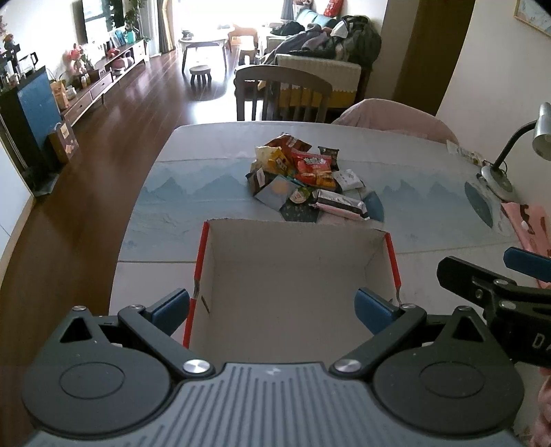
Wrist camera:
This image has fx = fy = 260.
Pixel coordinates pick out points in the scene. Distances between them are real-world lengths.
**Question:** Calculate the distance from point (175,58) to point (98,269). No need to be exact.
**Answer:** 3.9 metres

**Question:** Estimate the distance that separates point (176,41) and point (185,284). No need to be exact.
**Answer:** 5.1 metres

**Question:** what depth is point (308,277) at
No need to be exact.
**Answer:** 0.4 metres

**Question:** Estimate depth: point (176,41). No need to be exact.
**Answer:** 3.6 metres

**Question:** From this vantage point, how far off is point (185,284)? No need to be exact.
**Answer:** 0.4 metres

